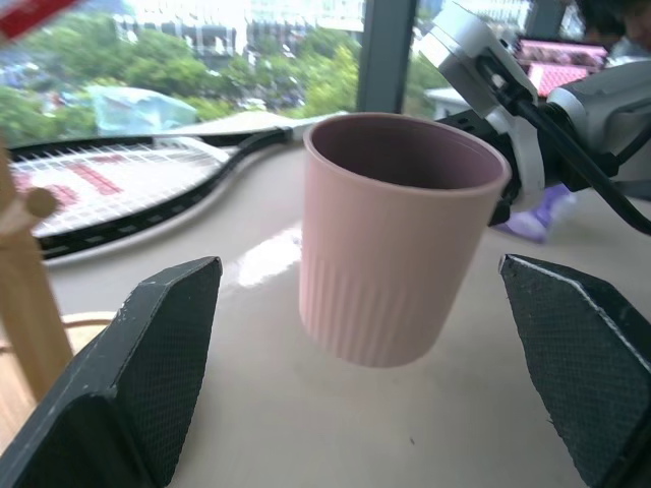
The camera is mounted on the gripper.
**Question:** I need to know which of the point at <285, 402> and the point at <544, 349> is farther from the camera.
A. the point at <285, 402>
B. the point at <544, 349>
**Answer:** A.

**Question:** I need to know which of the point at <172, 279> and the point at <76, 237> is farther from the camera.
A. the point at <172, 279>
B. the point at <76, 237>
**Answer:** B.

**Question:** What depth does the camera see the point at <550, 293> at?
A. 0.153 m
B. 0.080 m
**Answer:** B.

